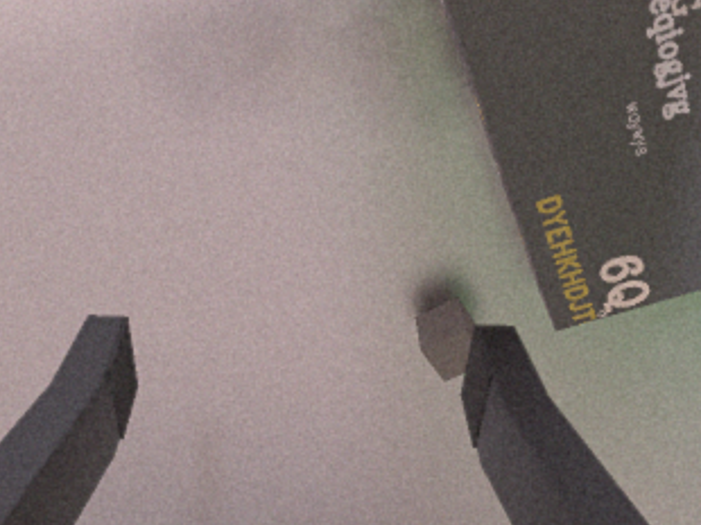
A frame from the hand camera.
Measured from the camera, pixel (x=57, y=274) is 25.5 cm away.
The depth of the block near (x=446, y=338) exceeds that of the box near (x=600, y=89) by 6.1 cm.
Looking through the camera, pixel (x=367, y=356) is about 28.2 cm away.
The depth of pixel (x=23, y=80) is 20.9 cm.
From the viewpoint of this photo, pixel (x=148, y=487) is 32.9 cm away.
